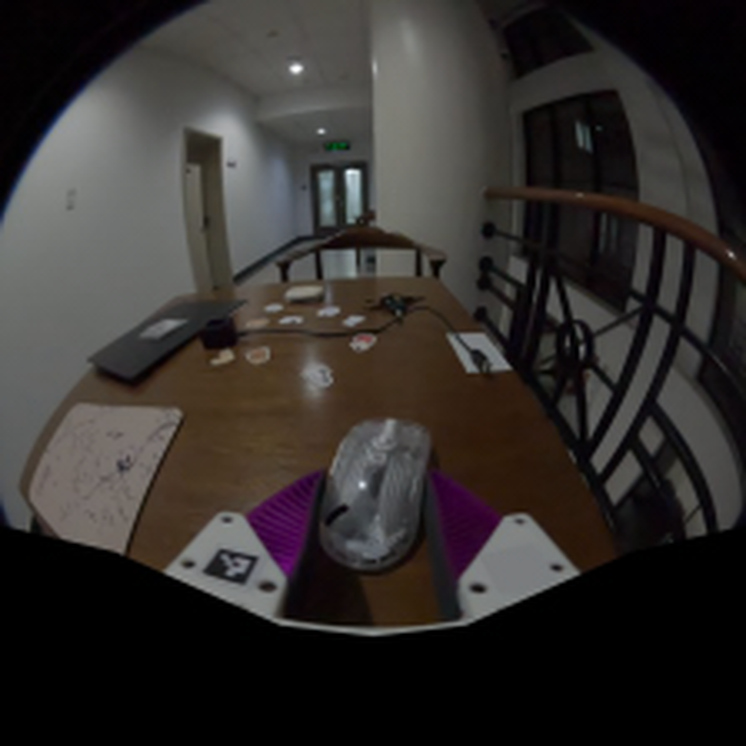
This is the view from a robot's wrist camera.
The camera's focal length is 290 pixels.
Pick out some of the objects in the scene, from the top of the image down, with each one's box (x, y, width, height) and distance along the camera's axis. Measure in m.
- wooden chair: [276, 226, 170, 57]; 1.239 m
- black laptop: [90, 300, 156, 83]; 0.375 m
- black cable: [410, 306, 83, 67]; 0.345 m
- white paper: [140, 320, 46, 20]; 0.449 m
- white paper: [446, 333, 64, 40]; 0.395 m
- white sticker: [350, 333, 26, 20]; 0.399 m
- white sticker: [246, 346, 24, 20]; 0.373 m
- white sticker: [210, 350, 26, 16]; 0.369 m
- white sticker: [300, 363, 33, 23]; 0.330 m

